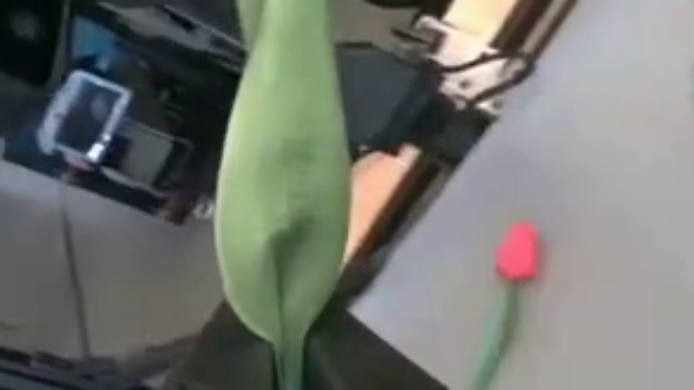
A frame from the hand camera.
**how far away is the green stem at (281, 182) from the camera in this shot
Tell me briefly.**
The depth of the green stem at (281, 182) is 89 mm.

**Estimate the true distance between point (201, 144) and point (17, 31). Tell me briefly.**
The distance from point (201, 144) to point (17, 31) is 2808 mm.

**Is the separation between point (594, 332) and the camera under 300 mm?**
no

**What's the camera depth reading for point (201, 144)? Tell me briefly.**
The distance between the lens and point (201, 144) is 2958 mm.

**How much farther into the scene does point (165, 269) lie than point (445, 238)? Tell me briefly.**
With point (445, 238) set to zero depth, point (165, 269) sits at 2421 mm.

